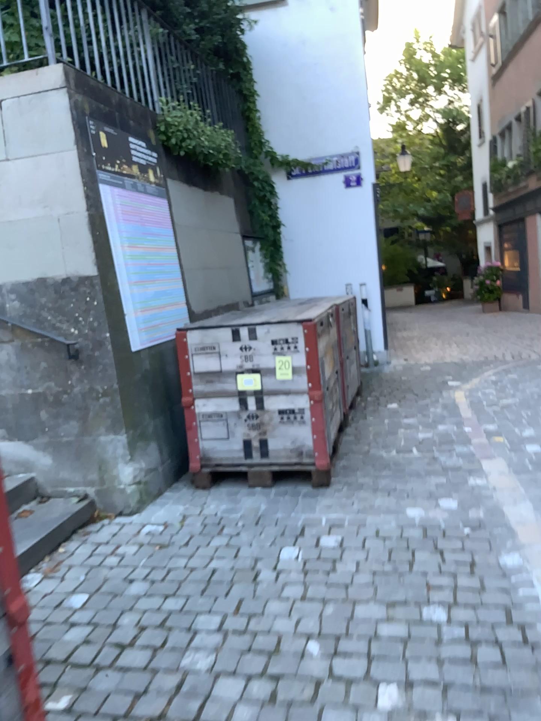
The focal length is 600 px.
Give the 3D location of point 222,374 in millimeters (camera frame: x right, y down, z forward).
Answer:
(-264, 125, 3414)

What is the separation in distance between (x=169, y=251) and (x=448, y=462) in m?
2.23

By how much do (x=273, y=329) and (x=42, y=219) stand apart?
1363mm

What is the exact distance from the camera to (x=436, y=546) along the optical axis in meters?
2.58

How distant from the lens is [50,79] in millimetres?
3129

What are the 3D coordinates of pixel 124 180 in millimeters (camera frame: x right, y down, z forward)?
(-861, -1022, 3568)

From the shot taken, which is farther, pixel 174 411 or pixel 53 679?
pixel 174 411

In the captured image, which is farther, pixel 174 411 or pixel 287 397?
pixel 174 411

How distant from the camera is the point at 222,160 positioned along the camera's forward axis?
4973mm

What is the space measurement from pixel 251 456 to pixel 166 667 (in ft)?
5.18

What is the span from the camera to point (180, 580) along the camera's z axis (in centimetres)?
249

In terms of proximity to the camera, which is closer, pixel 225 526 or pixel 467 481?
pixel 225 526

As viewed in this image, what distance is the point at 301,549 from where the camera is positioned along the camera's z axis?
2672 mm

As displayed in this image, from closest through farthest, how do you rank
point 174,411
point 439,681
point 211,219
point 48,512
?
point 439,681
point 48,512
point 174,411
point 211,219

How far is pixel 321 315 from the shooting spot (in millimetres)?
3520

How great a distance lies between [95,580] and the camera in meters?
2.56

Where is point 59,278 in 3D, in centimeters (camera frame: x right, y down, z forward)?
(-112, -39, 320)

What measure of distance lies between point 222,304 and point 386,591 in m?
3.04

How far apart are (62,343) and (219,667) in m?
1.94

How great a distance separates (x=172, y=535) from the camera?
2926mm

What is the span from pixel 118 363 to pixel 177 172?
1968 mm

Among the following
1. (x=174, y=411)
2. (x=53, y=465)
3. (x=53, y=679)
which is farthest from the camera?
(x=174, y=411)

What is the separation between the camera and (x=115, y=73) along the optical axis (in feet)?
12.9
